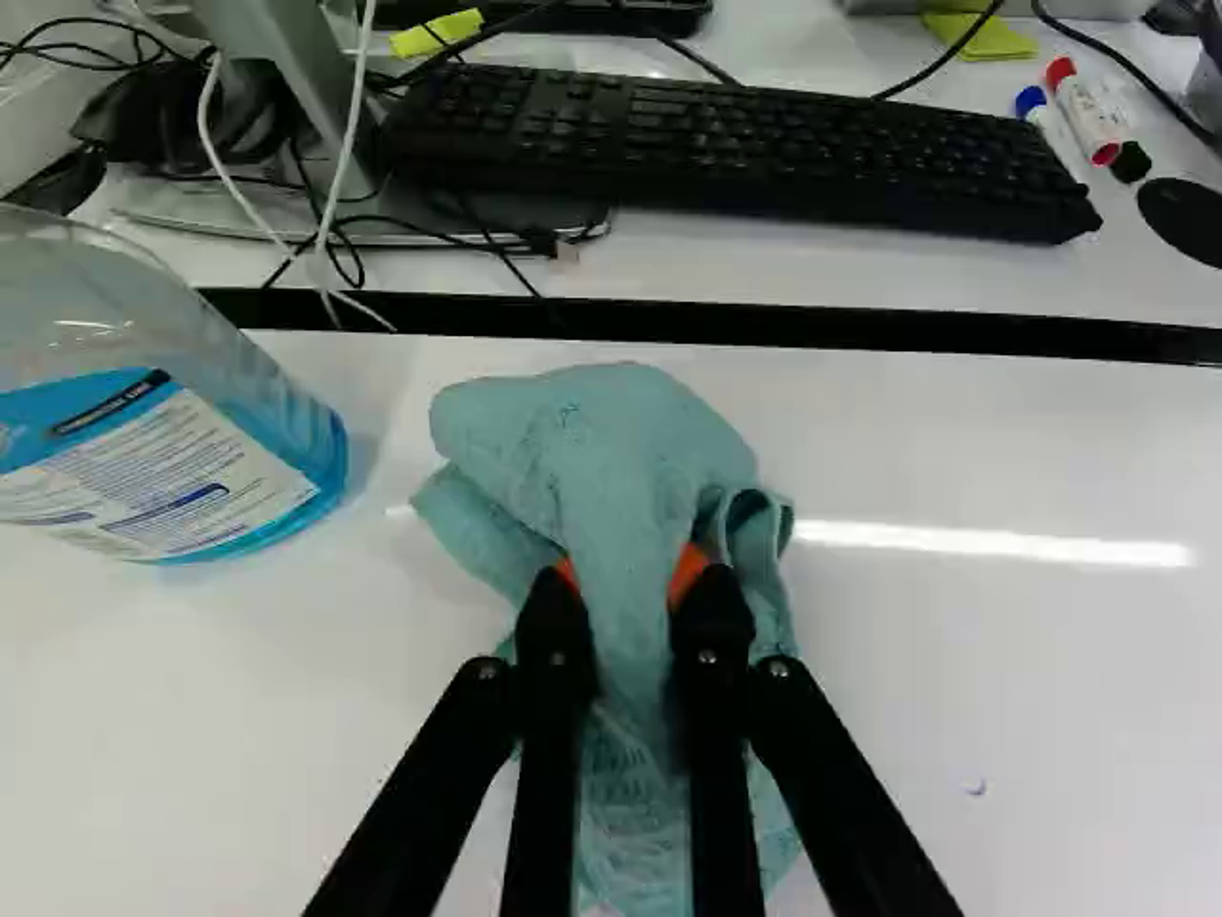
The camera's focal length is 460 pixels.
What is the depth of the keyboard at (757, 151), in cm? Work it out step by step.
True span ≈ 43.5 cm
Endpoints: (389, 117), (1075, 182)
Span in the image = √((1075 - 389)² + (182 - 117)²) = 689 px
Distance from the camera = focal length · true span / span in the image = 460 · 43.5 / 689 = 29.0 cm
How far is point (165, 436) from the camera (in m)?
0.144
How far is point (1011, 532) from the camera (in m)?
0.218
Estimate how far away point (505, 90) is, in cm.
30.7
